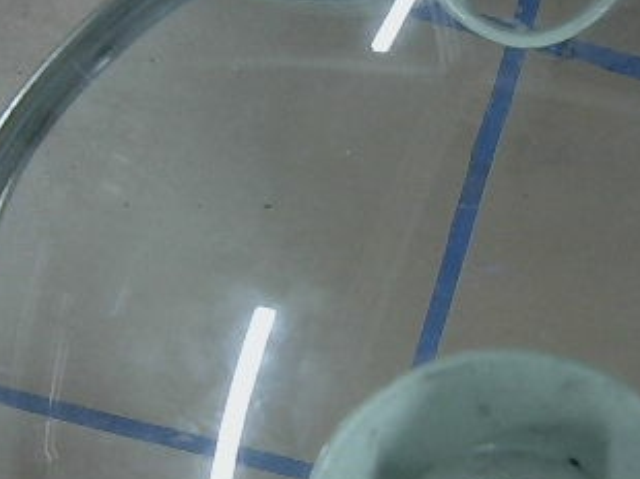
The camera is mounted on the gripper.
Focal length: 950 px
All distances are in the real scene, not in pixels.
the point at [100, 46] to the point at [446, 341] straight line: 30 cm
the point at [564, 201] depth estimate: 44 cm
farther from camera (the point at [100, 46] vs the point at [579, 209]): The point at [579, 209]
depth at the point at [484, 184]: 45 cm
the point at [129, 151] camera depth: 40 cm
